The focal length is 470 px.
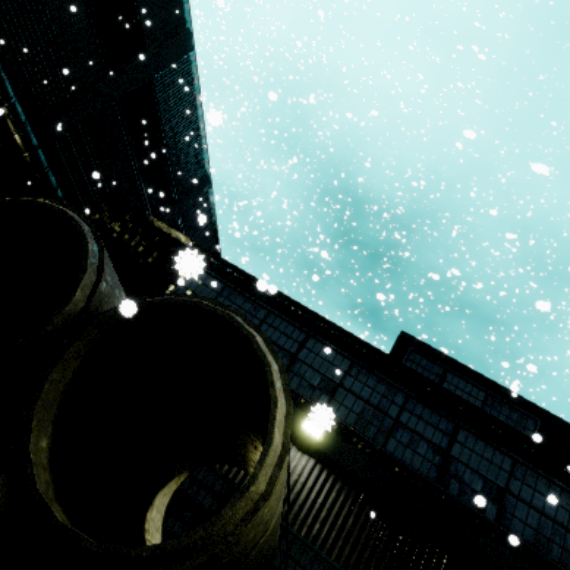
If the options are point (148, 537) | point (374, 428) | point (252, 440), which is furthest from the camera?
point (374, 428)

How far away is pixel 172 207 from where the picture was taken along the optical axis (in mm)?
22568

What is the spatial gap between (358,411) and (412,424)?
122 centimetres

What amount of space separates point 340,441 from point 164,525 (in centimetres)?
387

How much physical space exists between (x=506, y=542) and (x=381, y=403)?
10.8ft

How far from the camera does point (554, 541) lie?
10.1 metres

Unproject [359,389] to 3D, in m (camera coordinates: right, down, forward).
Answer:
(1.74, 2.33, 11.56)

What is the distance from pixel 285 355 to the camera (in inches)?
470

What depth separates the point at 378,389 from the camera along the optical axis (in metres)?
11.6

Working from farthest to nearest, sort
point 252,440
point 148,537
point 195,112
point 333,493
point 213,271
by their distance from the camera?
point 195,112, point 213,271, point 333,493, point 148,537, point 252,440

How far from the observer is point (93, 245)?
14.8ft

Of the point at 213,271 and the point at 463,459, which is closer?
the point at 463,459

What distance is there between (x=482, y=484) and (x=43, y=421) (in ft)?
31.2

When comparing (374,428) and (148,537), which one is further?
(374,428)

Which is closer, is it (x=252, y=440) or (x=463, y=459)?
(x=252, y=440)

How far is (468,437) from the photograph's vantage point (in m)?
11.1

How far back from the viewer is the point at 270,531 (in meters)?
4.88

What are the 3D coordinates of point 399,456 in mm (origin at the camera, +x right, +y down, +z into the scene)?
(2431, 3552, 10806)

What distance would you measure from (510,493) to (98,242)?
988 centimetres

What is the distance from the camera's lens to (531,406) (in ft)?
47.5

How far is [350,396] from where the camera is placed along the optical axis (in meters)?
11.5

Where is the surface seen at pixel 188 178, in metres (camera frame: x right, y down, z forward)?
(-4.84, -5.42, 22.72)

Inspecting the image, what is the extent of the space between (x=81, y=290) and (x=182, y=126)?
17.8 metres
